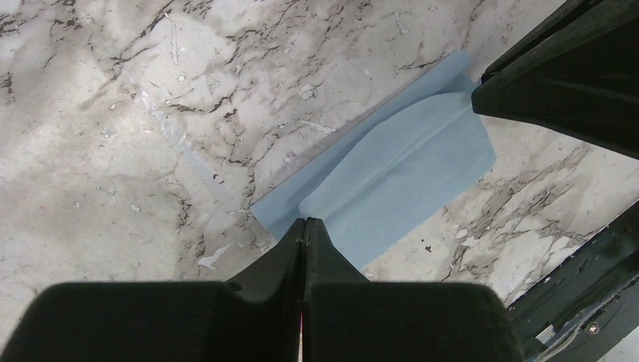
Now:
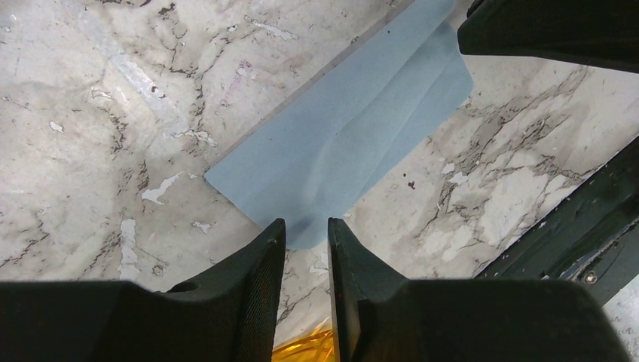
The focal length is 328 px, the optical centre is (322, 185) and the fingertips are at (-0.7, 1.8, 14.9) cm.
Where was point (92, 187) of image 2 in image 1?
[158, 256]
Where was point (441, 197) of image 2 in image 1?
[454, 258]
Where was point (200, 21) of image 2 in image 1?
[256, 122]
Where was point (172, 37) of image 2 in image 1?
[233, 135]
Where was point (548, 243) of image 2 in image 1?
[553, 296]
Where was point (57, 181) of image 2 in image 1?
[132, 251]
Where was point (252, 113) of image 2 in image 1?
[294, 193]
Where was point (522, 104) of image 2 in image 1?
[530, 177]
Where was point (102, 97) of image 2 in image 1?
[173, 184]
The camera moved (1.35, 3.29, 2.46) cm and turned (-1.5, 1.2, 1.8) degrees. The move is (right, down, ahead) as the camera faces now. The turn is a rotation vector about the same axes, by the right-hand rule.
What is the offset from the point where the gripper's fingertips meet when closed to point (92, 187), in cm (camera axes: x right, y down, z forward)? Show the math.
Same point in image 1: (158, 256)
Lens distortion: small
Corrected for the turn = (158, 256) rotated by (1.5, -1.2, -1.8) degrees = (152, 253)
Parallax in y = 253 − 187 = 66 px
Pixels from centre = 253 − 185 = 68 px
Depth = (focal length × move down − pixels from centre × move ahead) ÷ parallax = (328 × 3.29 − 68 × 2.46) ÷ 66 = (1079.12 − 167.28) ÷ 66 = 911.84 ÷ 66 = 13.8 cm
Right of the camera = (x − centre x) × depth ÷ focal length = (92 − 322) × 13.8 ÷ 328 = -9.7 cm
Down from the camera = (y − centre y) × depth ÷ focal length = (187 − 185) × 13.8 ÷ 328 = 0.1 cm
From the fingertips = (right, down, depth) − fingertips = (-9.7, 0.1, 13.8) − (-0.7, 1.8, 14.9) = (-9.0, -1.7, -1.1) cm
Between the fingers? no
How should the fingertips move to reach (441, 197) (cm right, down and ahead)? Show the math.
Same point in image 1: (454, 258)
Lens distortion: small
Corrected for the turn = (454, 258) rotated by (1.5, -1.2, -1.8) degrees = (447, 244)
Parallax in y = 244 − 197 = 47 px
Pixels from centre = 244 − 185 = 59 px
Depth = (focal length × move down − pixels from centre × move ahead) ÷ parallax = (328 × 3.29 − 59 × 2.46) ÷ 47 = (1079.12 − 145.14) ÷ 47 = 933.98 ÷ 47 = 19.9 cm
Right of the camera = (x − centre x) × depth ÷ focal length = (441 − 322) × 19.9 ÷ 328 = 7.2 cm
Down from the camera = (y − centre y) × depth ÷ focal length = (197 − 185) × 19.9 ÷ 328 = 0.7 cm
From the fingertips = (right, down, depth) − fingertips = (7.2, 0.7, 19.9) − (-0.7, 1.8, 14.9) = (7.9, -1.1, 5.0) cm
Between the fingers? no
